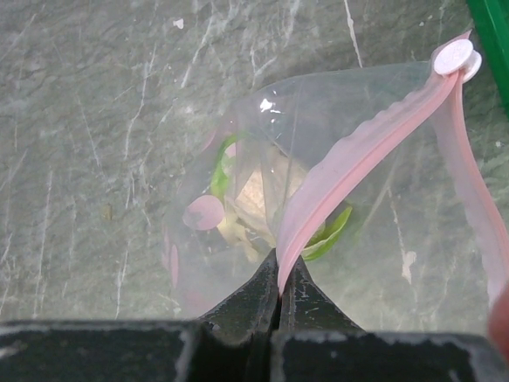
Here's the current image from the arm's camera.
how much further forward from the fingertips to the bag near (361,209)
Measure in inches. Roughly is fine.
approximately 7 in
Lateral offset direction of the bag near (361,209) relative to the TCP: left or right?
right
